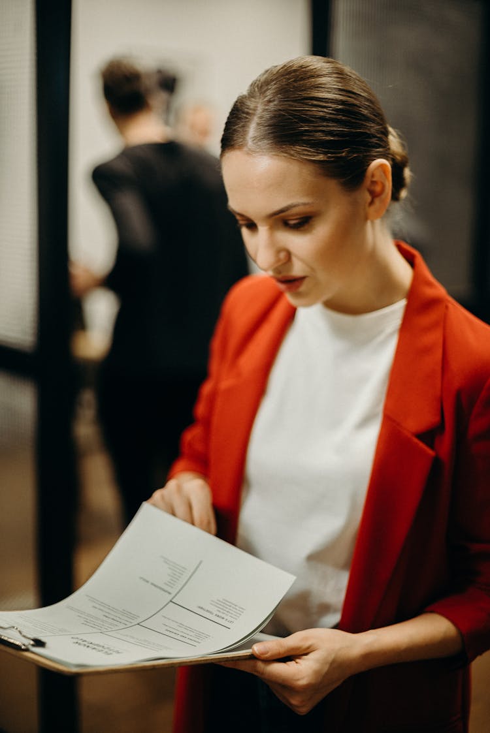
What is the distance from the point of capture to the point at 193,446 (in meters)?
1.31

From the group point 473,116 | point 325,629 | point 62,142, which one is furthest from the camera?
point 473,116

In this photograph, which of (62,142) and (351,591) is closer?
(351,591)

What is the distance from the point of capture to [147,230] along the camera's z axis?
233cm

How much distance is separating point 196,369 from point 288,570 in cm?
149

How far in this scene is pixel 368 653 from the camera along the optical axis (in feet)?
3.06

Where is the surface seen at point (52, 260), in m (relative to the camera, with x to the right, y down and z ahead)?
(-0.44, -0.24, 1.65)

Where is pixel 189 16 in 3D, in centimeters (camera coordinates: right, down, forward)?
(-39, -247, 508)

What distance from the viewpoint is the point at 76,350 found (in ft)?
12.8

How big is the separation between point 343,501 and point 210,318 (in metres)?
1.52

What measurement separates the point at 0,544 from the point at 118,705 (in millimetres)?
644

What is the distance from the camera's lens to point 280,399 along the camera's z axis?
116 centimetres

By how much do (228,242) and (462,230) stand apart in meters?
0.77

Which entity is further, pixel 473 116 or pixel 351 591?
pixel 473 116

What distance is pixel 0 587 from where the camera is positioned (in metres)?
2.14

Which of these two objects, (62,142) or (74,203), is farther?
(74,203)

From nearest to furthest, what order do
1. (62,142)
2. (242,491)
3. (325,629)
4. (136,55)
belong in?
(325,629) → (242,491) → (62,142) → (136,55)

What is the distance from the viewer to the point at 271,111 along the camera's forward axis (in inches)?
36.9

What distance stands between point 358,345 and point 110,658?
57 centimetres

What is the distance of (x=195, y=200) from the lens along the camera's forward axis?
2.38 metres

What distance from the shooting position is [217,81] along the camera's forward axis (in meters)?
5.27

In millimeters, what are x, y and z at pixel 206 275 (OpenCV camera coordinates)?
(-132, -311, 2449)

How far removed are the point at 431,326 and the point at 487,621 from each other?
418 millimetres
